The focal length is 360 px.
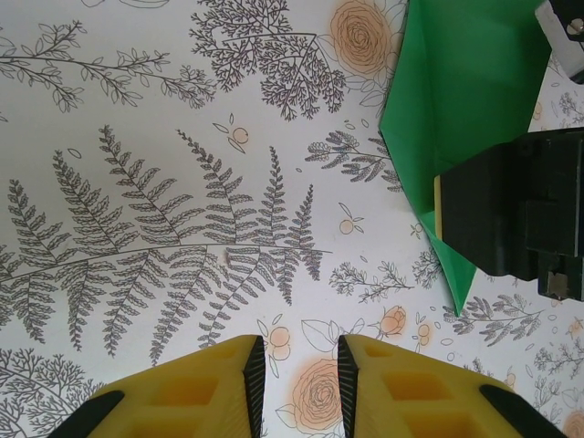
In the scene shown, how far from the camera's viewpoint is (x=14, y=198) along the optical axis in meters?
0.13

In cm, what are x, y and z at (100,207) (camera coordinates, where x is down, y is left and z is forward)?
(-0.5, 7.8, 14.2)

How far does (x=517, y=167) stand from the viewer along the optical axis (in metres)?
0.15

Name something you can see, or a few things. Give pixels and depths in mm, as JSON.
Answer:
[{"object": "paper", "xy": [455, 90], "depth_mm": 197}]

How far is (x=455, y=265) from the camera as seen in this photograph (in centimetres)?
22.2

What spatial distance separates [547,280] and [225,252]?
13.5 centimetres

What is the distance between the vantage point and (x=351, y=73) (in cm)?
19.2

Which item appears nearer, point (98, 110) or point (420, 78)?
point (98, 110)

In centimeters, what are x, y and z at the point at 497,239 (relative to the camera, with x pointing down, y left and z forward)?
(0.9, -9.0, 15.6)

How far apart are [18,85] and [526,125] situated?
0.730 feet

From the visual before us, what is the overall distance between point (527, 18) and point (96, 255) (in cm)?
21.9

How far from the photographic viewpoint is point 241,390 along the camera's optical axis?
65mm

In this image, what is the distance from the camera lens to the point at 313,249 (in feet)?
0.61

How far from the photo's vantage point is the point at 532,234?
13.4 centimetres

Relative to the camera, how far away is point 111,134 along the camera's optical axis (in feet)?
0.47

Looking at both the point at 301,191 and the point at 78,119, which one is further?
the point at 301,191

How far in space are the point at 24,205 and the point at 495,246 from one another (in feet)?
0.63

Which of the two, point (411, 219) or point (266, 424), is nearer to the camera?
point (266, 424)
